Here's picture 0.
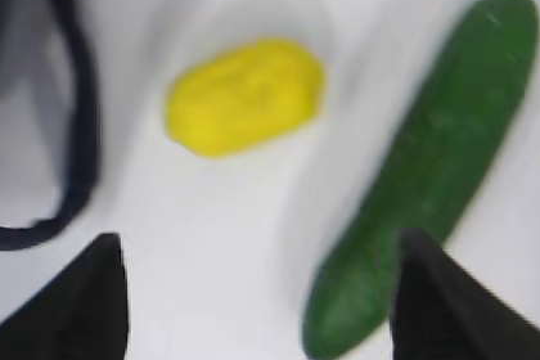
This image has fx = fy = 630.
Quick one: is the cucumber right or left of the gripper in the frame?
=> Right.
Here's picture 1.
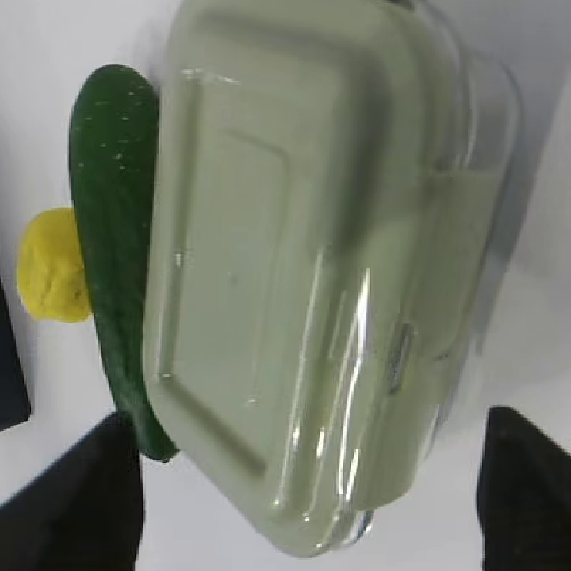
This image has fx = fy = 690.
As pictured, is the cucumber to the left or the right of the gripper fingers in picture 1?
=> Left.
